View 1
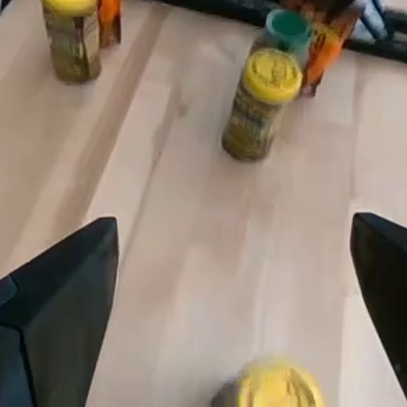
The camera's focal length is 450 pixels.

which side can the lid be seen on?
Right
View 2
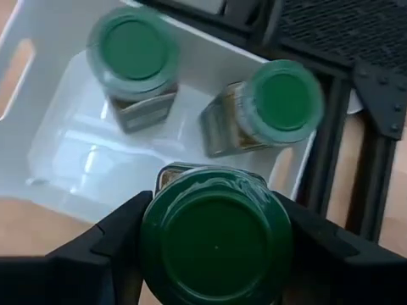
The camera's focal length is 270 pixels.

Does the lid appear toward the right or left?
Right
